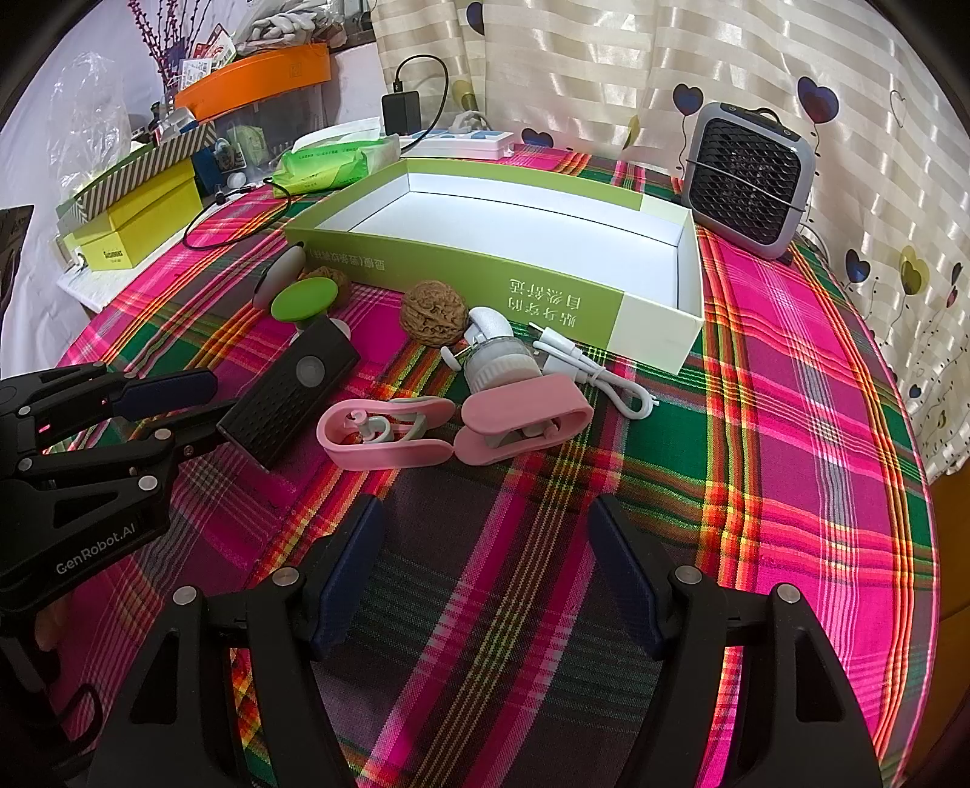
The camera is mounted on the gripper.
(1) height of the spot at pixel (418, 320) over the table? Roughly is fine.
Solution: 2 cm
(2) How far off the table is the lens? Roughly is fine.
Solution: 12 cm
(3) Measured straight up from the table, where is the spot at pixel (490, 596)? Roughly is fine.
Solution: 0 cm
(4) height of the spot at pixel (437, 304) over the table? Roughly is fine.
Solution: 2 cm
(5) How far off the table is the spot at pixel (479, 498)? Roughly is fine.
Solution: 0 cm
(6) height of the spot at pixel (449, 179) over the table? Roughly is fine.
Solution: 2 cm
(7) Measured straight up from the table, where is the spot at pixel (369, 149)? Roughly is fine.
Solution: 4 cm
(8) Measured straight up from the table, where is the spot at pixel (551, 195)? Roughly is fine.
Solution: 2 cm
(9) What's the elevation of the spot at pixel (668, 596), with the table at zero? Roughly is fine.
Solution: 4 cm
